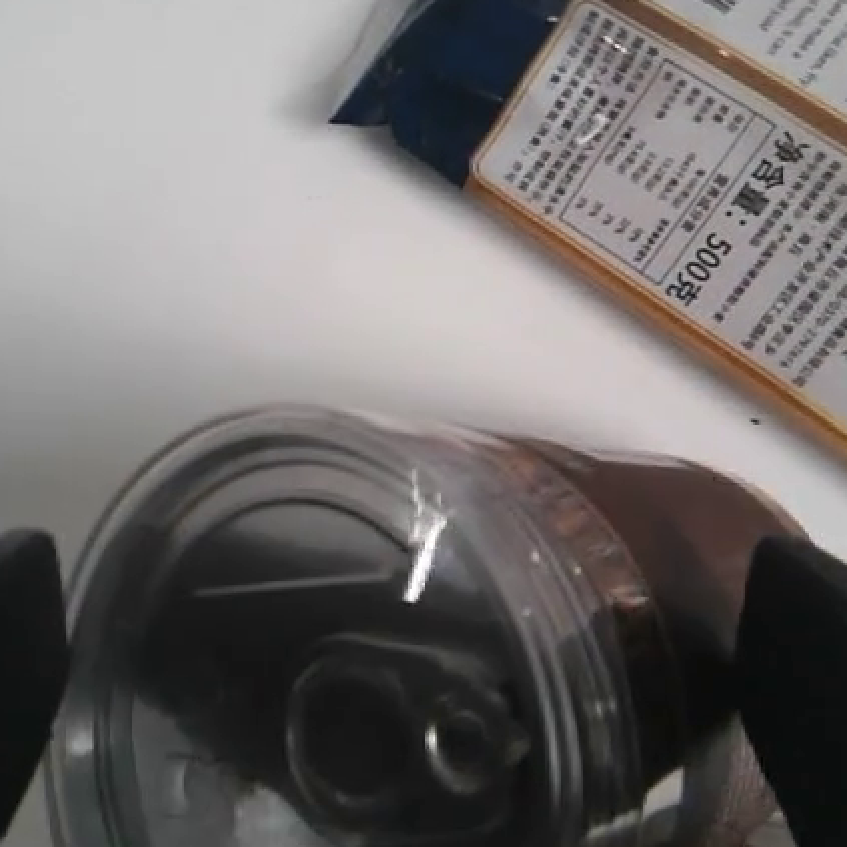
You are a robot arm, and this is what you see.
Input: If the flat packet at 753,203 is the reference, is the silver pull-tab lid at 355,723 closer to the camera or farther away?
Output: closer
Input: From what you can see on screen, is the silver pull-tab lid at 355,723 up or down from the flat packet at 753,203?
Output: down
Input: Looking at this photo, which direction (right or left) should the gripper shift to avoid the flat packet at 753,203?
Output: left
